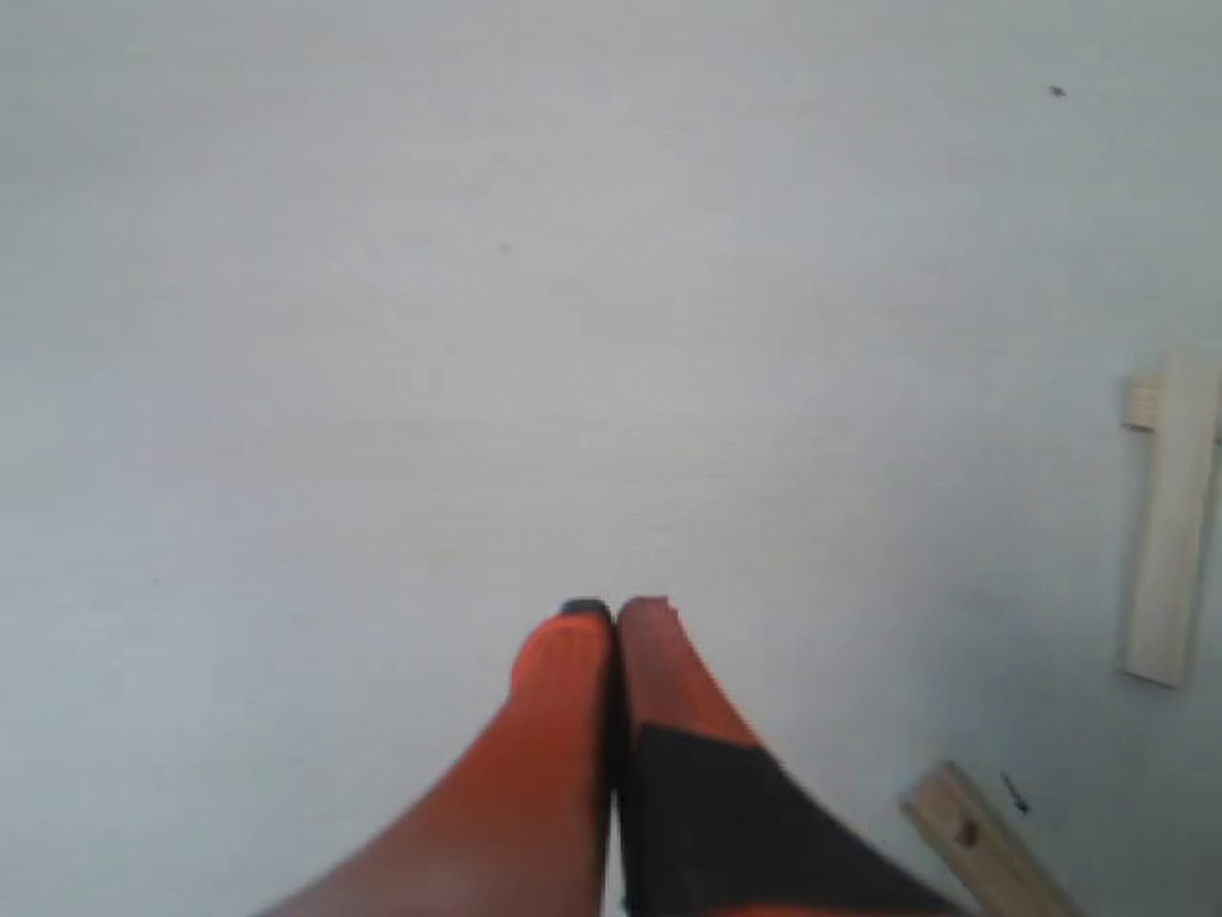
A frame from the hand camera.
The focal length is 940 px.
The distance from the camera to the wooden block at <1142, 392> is 34.5 cm.
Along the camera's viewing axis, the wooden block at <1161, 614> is 32.1 cm out.
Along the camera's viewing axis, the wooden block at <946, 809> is 29.1 cm out.
